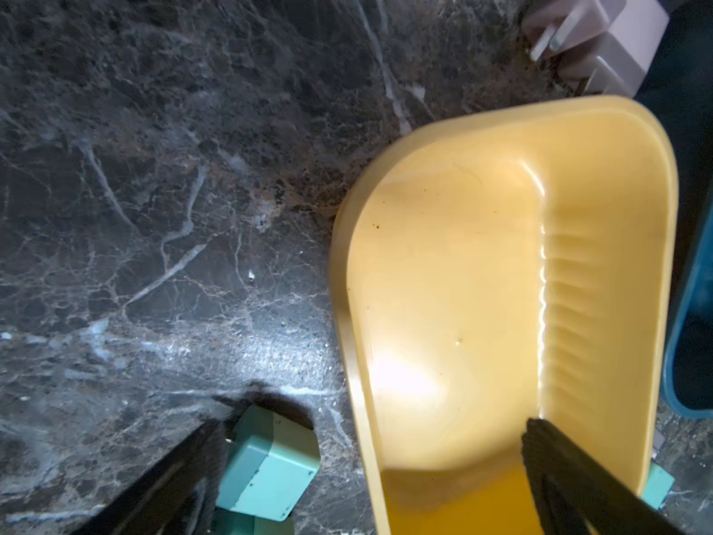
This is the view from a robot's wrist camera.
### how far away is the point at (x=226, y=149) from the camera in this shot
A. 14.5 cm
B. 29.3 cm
A

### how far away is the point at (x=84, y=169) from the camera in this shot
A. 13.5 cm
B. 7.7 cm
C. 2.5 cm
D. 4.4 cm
A

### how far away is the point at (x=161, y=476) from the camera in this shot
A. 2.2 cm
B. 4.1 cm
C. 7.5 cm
C

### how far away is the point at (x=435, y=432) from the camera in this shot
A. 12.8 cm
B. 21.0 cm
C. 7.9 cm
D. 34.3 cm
B

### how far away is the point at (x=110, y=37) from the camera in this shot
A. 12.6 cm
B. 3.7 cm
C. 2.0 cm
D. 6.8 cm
A

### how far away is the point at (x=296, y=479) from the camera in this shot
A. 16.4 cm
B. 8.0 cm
A

